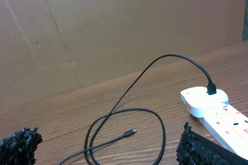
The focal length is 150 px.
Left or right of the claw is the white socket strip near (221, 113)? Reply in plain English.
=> The answer is right.
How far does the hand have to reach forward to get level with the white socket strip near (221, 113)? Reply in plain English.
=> Approximately 15.4 centimetres.
